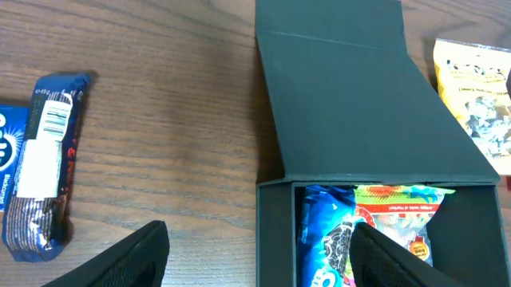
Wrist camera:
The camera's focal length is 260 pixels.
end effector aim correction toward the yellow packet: 0.270 m to the right / 0.020 m up.
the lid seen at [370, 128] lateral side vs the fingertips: Right.
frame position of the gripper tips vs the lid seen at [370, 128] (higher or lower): Lower.
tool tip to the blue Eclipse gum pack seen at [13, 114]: 0.212 m.
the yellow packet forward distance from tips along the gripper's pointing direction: 0.263 m.
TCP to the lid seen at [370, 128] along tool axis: 0.134 m.
